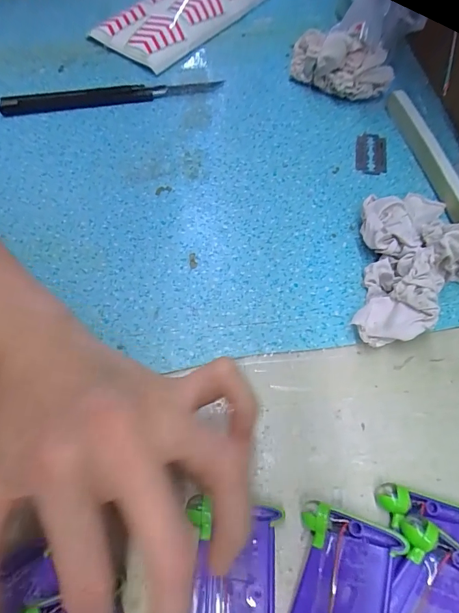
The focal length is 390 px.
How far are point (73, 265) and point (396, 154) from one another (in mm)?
242

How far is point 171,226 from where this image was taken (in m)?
0.26

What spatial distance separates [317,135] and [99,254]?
186 millimetres

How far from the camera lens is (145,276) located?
0.25 meters

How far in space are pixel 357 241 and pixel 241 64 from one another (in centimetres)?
19.6

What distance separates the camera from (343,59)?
291 mm

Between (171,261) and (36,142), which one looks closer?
(171,261)

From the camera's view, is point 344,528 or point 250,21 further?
point 250,21

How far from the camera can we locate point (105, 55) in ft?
1.16

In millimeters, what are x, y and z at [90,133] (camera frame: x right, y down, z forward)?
(-109, -135, 305)

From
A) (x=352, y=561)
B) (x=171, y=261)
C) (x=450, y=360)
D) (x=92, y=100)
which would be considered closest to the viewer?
(x=352, y=561)

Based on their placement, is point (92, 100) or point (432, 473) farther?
point (92, 100)

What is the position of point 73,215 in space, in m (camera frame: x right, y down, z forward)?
(-0.108, -0.063, 0.270)

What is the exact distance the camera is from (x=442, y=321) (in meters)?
0.23

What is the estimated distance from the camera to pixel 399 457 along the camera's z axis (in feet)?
0.64

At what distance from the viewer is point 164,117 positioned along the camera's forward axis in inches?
12.34

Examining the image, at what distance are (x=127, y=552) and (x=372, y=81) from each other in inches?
13.55

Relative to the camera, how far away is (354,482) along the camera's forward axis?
0.625 feet

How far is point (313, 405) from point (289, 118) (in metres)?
0.23

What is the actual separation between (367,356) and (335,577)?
0.11 m

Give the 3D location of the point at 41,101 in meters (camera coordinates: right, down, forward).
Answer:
(-0.153, -0.167, 0.318)

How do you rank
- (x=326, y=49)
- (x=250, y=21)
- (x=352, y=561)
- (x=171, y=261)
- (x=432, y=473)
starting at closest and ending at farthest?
(x=352, y=561) → (x=432, y=473) → (x=171, y=261) → (x=326, y=49) → (x=250, y=21)

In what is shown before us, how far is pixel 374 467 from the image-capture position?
0.19m
